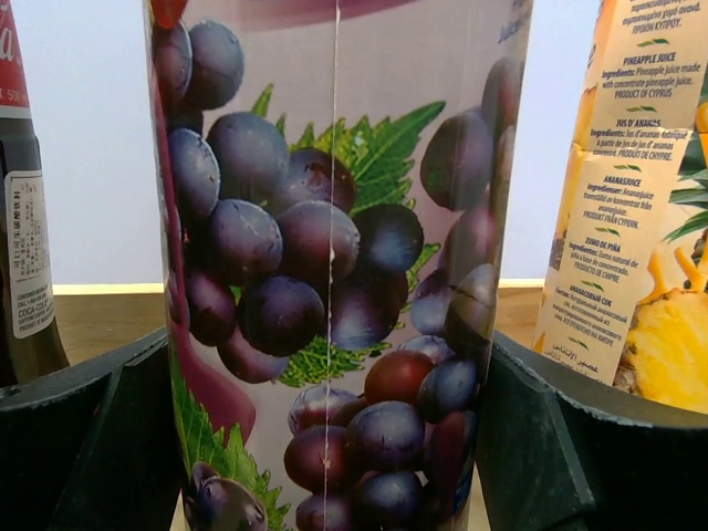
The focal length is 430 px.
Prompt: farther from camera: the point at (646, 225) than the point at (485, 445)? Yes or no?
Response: Yes

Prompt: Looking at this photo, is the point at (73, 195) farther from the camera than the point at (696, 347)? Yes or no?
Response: Yes

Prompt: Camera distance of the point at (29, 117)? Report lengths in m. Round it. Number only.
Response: 0.13

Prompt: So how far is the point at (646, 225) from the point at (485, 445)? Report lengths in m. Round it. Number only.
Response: 0.08

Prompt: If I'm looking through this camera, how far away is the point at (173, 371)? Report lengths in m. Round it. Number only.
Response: 0.09

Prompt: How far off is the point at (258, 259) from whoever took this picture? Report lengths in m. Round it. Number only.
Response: 0.07

